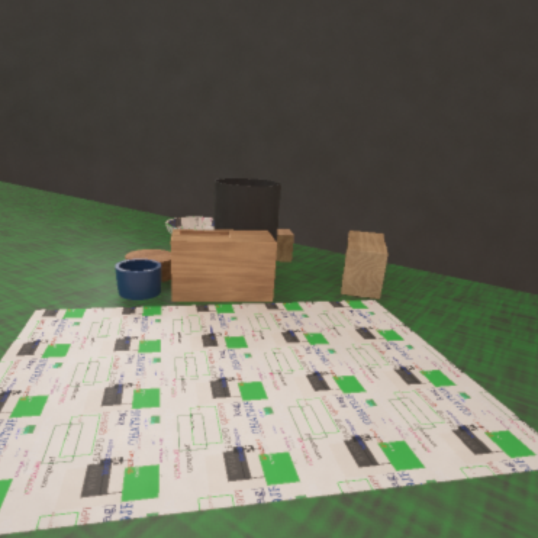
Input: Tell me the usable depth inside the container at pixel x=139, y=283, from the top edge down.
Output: 23 millimeters
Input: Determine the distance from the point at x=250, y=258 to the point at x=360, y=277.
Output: 110 millimeters
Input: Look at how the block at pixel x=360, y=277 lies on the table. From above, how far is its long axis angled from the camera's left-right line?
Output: 79°
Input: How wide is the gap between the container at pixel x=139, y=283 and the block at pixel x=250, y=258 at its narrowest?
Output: 10 millimeters
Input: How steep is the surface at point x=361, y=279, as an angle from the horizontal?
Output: 90°
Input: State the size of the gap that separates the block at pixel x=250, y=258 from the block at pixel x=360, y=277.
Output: 70 millimeters
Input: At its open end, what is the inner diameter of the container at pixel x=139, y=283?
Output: 34 millimeters
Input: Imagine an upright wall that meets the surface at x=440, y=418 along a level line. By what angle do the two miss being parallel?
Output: 90°
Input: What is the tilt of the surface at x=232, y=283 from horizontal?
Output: 90°
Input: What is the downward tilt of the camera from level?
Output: 18°
